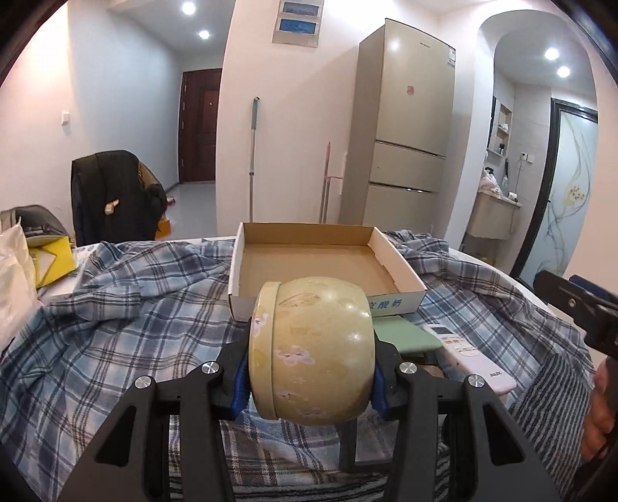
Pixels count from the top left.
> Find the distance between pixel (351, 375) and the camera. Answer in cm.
7.5 cm.
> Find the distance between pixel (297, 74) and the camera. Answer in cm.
124.5 cm.
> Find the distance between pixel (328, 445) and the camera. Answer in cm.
14.2 cm.
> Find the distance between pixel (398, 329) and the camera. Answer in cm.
23.4 cm.
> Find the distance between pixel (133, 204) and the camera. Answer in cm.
103.5 cm.
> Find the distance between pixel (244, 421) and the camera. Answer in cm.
13.9 cm.
